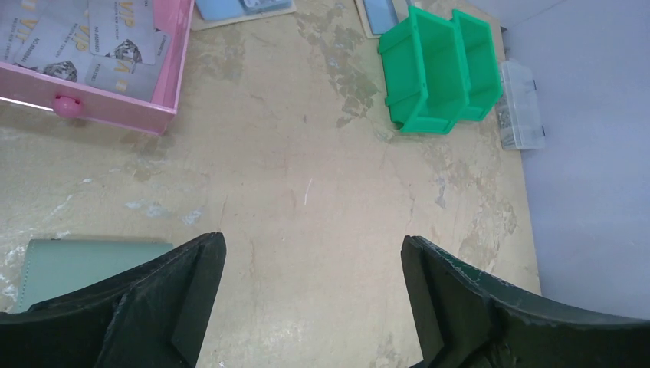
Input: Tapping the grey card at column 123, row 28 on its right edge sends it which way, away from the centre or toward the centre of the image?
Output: away from the centre
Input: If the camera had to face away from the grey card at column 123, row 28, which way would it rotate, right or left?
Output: right
